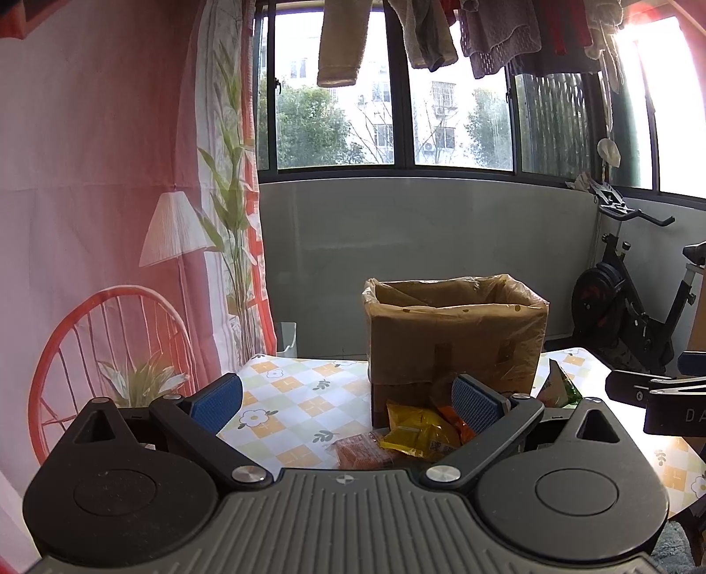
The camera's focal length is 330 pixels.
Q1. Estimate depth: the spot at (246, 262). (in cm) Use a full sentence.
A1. The spot at (246, 262) sits 89.6 cm from the camera.

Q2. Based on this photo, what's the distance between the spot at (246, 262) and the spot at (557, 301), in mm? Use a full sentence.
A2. The real-world distance between the spot at (246, 262) and the spot at (557, 301) is approximately 1946 mm.

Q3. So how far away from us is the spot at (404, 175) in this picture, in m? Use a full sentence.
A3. Measured from the camera, the spot at (404, 175) is 1.734 m away.

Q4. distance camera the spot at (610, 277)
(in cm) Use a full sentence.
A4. The distance between the lens and the spot at (610, 277) is 138.9 cm.

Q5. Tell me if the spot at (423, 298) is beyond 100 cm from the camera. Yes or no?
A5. No.

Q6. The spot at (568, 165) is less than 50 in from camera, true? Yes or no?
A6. No.

